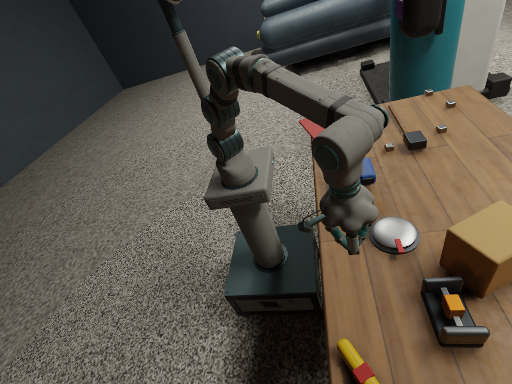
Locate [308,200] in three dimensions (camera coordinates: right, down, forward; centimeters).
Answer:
(44.1, 7.1, 223.9)

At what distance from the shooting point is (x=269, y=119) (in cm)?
361.3

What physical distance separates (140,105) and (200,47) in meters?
2.406

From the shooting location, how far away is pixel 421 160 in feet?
3.607

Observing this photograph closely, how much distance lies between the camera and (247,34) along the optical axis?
678.9 cm

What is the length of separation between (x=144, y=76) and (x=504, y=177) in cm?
870.6

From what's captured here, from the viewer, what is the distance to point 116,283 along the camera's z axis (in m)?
2.178

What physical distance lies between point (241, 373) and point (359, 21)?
4746 millimetres

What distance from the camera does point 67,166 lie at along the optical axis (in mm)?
4569

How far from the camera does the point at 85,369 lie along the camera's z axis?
5.570ft

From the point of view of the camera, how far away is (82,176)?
405.0 cm

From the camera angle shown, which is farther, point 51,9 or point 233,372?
point 51,9

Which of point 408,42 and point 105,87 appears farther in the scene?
point 105,87

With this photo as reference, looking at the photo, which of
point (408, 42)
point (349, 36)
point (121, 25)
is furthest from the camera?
point (121, 25)

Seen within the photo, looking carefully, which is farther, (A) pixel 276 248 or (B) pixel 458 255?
(A) pixel 276 248

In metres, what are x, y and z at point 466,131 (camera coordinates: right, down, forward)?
(0.908, -0.261, 1.149)

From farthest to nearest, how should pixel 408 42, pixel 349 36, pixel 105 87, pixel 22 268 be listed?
pixel 105 87 > pixel 349 36 > pixel 22 268 > pixel 408 42

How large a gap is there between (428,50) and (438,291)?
1834 millimetres

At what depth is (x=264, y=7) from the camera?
4.220m

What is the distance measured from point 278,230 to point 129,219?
185.9cm

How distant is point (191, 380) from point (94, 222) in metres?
2.203

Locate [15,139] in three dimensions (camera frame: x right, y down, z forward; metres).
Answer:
(-4.617, -1.008, 5.115)

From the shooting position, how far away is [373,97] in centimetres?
307.2
